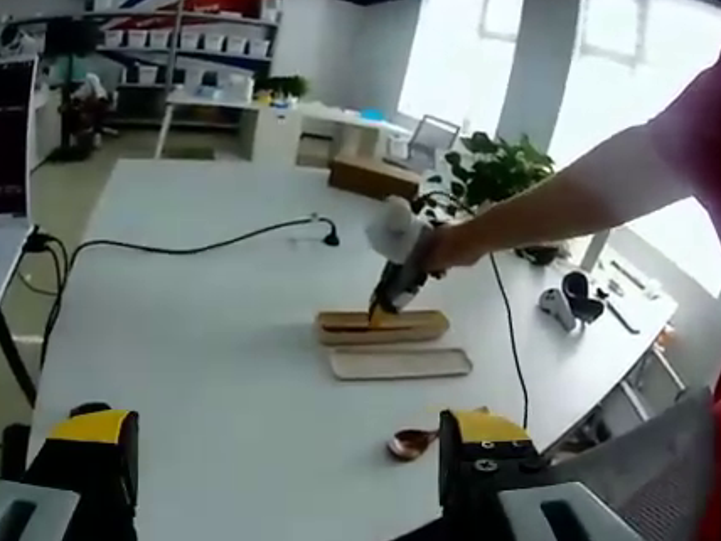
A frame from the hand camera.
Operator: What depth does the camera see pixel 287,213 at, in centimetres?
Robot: In this image, the depth of pixel 287,213 is roughly 89 centimetres.
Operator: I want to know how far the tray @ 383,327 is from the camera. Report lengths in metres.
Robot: The depth of the tray @ 383,327 is 0.57 metres.
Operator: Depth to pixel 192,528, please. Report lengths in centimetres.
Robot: The estimated depth of pixel 192,528 from the camera is 24 centimetres.
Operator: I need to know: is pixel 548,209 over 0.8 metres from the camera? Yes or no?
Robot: No.
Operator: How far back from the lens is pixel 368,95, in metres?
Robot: Pixel 368,95 sits 5.11 metres from the camera.
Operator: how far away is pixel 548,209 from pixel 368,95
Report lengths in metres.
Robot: A string stretched from pixel 368,95 to pixel 548,209 would measure 5.44 metres.
